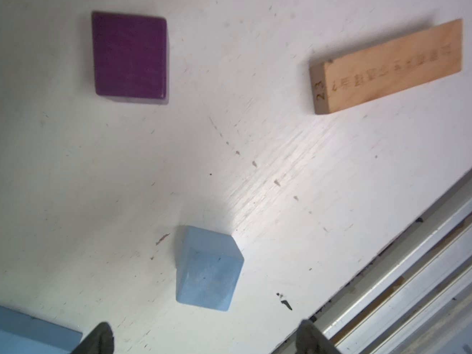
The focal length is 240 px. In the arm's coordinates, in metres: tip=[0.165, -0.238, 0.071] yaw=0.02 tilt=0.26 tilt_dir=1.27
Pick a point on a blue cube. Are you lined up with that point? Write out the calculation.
Blue cube: at (210, 262)
Spot straight below the gripper: (200, 284)
Gap right in the picture ≈ 0.005 m
Gap up in the picture ≈ 0.012 m
Picture right, in the arm's axes = (cos(yaw), sin(yaw)) = (cos(0.02), sin(0.02)) = (1.000, 0.020)
Picture up, in the arm's axes = (-sin(yaw), cos(yaw)) = (-0.020, 1.000)
Move = gap right × picture right + gap up × picture up = 0.005 × (1.000, 0.020) + 0.012 × (-0.020, 1.000) = (0.005, 0.012) m
Target = tip + move = (0.165, -0.238) + (0.005, 0.012) = (0.170, -0.226) m
Distance to move = √(0.005² + 0.012²) = 0.013 m
Lined up (within 0.02 m)? 0.013 < 0.02, so yes
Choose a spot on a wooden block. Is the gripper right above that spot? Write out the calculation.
Wooden block: at (417, 58)
Spot straight below the gripper: (200, 284)
Gap right in the picture ≈ 0.113 m
Gap up in the picture ≈ 0.108 m
Picture right, in the arm's axes = (cos(yaw), sin(yaw)) = (cos(0.02), sin(0.02)) = (1.000, 0.020)
Picture up, in the arm's axes = (-sin(yaw), cos(yaw)) = (-0.020, 1.000)
Move = gap right × picture right + gap up × picture up = 0.113 × (1.000, 0.020) + 0.108 × (-0.020, 1.000) = (0.111, 0.110) m
Target = tip + move = (0.165, -0.238) + (0.111, 0.110) = (0.276, -0.128) m
Distance to move = √(0.111² + 0.110²) = 0.156 m
Lined up (within 0.02 m)? 0.156 ≥ 0.02, so no
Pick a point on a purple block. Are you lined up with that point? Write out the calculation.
Purple block: at (129, 37)
Spot straight below the gripper: (200, 284)
Gap right in the picture ≈ -0.028 m
Gap up in the picture ≈ 0.108 m
Picture right, in the arm's axes = (cos(yaw), sin(yaw)) = (cos(0.02), sin(0.02)) = (1.000, 0.020)
Picture up, in the arm's axes = (-sin(yaw), cos(yaw)) = (-0.020, 1.000)
Move = gap right × picture right + gap up × picture up = -0.028 × (1.000, 0.020) + 0.108 × (-0.020, 1.000) = (-0.030, 0.107) m
Target = tip + move = (0.165, -0.238) + (-0.030, 0.107) = (0.135, -0.131) m
Distance to move = √((-0.030)² + 0.107²) = 0.111 m
Lined up (within 0.02 m)? 0.111 ≥ 0.02, so no
